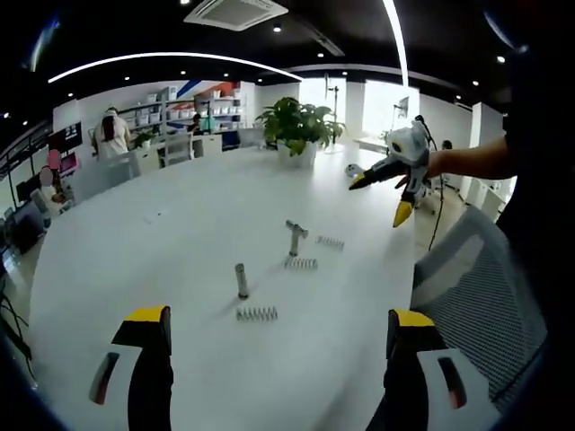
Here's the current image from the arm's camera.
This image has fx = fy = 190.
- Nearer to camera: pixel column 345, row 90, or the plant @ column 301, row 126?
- The plant @ column 301, row 126.
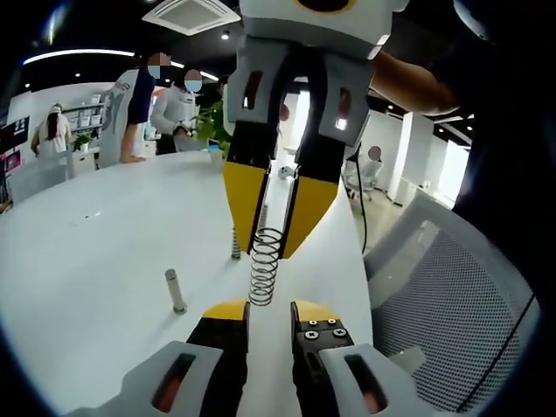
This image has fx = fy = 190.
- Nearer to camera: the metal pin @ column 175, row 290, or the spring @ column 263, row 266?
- The spring.
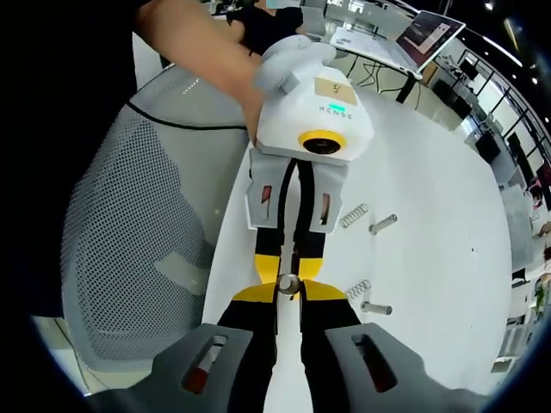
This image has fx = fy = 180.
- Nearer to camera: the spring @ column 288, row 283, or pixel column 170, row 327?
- The spring @ column 288, row 283.
